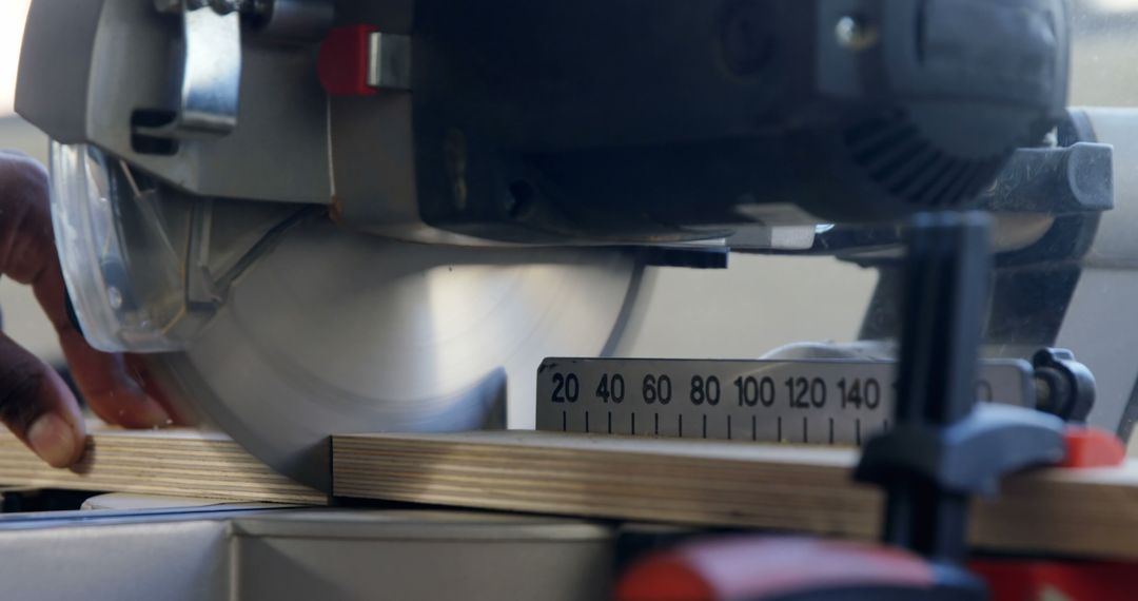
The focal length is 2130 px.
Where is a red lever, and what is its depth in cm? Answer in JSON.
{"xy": [346, 60], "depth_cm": 85.9}
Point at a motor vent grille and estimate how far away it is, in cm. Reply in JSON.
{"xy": [915, 163], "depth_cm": 74.4}
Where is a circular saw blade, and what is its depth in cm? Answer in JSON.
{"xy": [393, 341], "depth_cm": 92.7}
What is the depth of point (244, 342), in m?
0.888
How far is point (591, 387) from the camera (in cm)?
91.9
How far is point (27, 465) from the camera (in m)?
1.045
